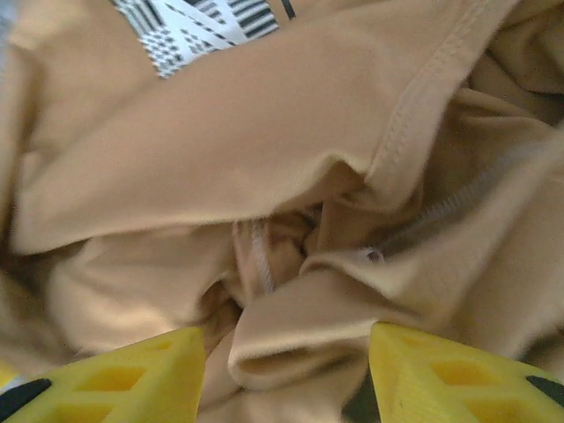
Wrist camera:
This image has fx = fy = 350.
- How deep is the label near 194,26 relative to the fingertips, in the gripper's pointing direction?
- 4.0 inches
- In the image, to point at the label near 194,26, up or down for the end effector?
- up
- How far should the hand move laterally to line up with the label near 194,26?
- left 1.6 inches
